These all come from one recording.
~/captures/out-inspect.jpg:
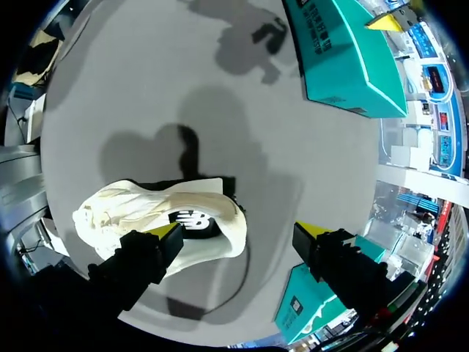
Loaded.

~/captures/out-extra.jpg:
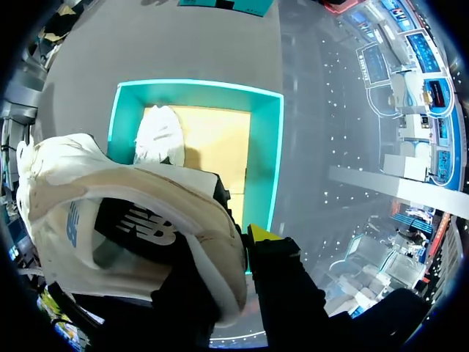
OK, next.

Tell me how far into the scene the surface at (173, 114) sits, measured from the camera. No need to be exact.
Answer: about 29cm
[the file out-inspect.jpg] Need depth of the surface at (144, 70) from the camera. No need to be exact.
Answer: about 18cm
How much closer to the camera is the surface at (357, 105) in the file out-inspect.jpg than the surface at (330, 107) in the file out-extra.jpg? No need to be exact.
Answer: 21cm
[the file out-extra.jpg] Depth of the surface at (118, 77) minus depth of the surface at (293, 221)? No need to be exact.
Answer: about -18cm
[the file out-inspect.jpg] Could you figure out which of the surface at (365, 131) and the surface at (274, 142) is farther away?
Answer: the surface at (365, 131)
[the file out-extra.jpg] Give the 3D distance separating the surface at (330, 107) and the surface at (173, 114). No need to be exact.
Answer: about 50cm
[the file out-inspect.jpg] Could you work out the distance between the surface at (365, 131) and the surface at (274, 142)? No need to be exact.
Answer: about 32cm
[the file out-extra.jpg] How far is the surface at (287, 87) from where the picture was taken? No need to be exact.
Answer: about 40cm
